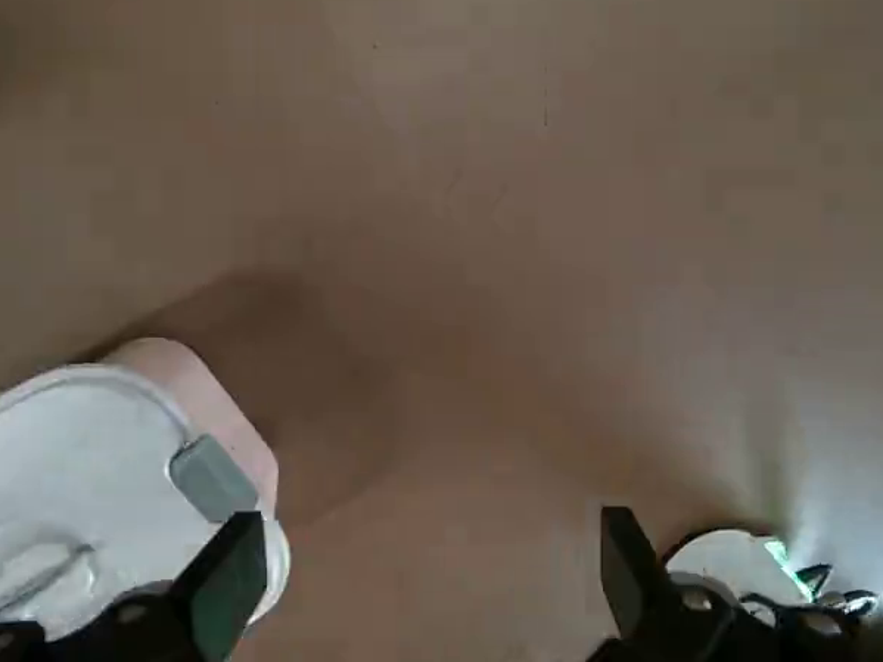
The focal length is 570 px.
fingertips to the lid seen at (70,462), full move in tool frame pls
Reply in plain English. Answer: The fingertips will meet the lid seen at (70,462) after a gripper-frame move of 0.252 m left, 0.068 m down and 0.205 m forward.
